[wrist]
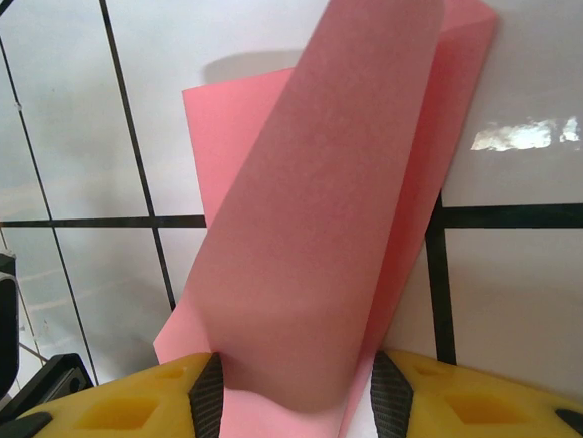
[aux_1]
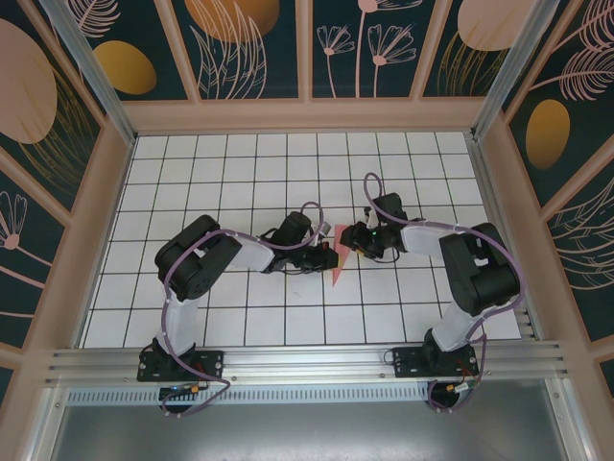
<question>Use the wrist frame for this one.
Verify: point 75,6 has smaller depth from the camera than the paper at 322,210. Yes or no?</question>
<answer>No.</answer>
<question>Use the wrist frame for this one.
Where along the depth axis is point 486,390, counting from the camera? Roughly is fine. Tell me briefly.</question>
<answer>7 cm.</answer>
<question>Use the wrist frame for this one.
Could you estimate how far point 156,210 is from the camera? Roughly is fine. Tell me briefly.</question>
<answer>About 14 cm.</answer>
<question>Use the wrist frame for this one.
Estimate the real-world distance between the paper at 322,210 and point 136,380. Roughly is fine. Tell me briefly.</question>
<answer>Around 5 cm.</answer>
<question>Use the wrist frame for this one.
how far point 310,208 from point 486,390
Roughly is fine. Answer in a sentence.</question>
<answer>That's roughly 5 cm.</answer>
